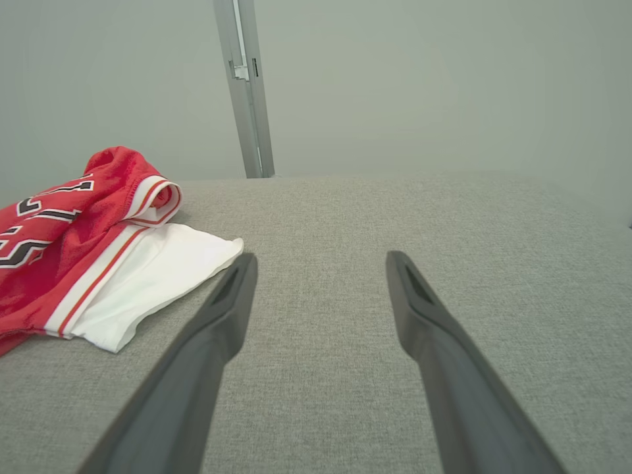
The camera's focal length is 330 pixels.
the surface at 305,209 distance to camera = 37.0cm
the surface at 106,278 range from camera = 25.5cm
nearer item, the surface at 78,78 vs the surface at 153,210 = the surface at 153,210
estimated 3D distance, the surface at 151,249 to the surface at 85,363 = 10.9cm
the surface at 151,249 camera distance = 28.9cm
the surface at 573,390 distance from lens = 18.9cm
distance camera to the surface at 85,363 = 21.0cm
